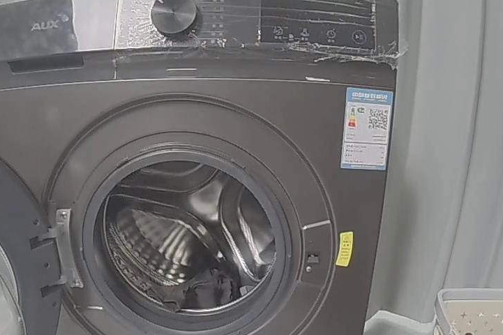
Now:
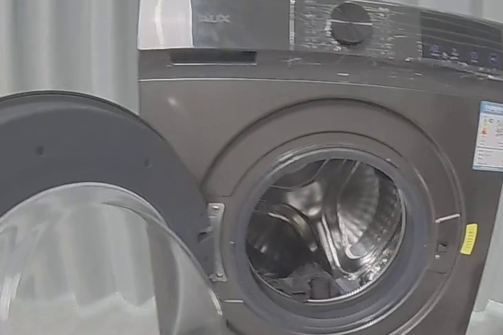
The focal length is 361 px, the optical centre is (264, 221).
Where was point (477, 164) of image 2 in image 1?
[346, 162]
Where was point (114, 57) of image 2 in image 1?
hidden
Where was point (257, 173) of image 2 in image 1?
[97, 178]
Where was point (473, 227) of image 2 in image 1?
[348, 235]
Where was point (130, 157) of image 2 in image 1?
out of view
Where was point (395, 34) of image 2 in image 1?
[229, 19]
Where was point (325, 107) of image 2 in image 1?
[159, 106]
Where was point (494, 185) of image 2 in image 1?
[374, 187]
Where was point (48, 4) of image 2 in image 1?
out of view
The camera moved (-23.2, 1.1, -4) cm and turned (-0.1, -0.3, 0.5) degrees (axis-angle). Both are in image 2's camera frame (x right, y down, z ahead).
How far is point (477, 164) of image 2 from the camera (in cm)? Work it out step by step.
Match in image 1: (346, 162)
Lens distortion: too large to triangulate
Depth ≈ 53.9 cm
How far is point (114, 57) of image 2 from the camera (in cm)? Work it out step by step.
Match in image 1: hidden, so can't triangulate
Depth ≈ 95.1 cm
